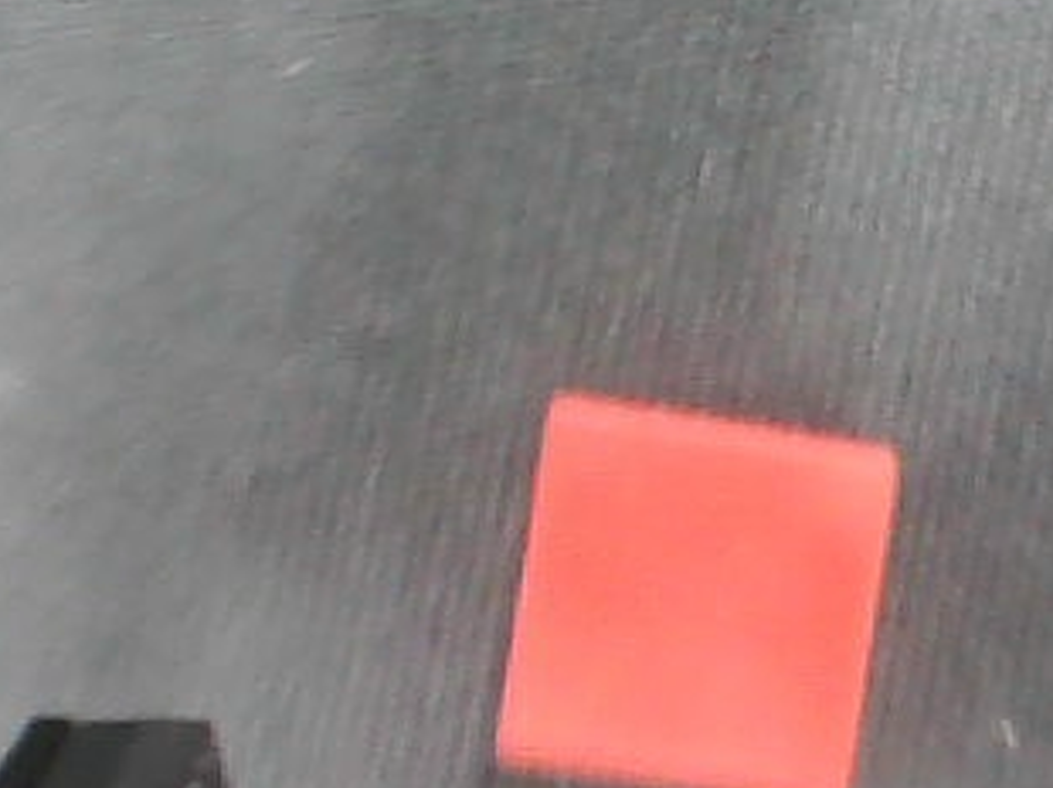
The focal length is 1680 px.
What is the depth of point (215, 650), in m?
0.195
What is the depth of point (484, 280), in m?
0.196
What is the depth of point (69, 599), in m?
0.195
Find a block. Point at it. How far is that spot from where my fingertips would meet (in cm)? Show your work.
Where the fingertips would meet: pixel (664, 783), depth ~ 12.0 cm
Block: pixel (698, 599), depth ~ 16.2 cm
Ahead = object depth - fingertip depth = 16.2 - 12.0 = 4.2 cm
Right of the fingertips ~ 0.3 cm
Down from the fingertips ~ -0.7 cm
Straight-line distance = sqrt(ahead**2 + right**2 + down**2) = sqrt(4.2**2 + 0.3**2 + (-0.7)**2) = 4.3 cm
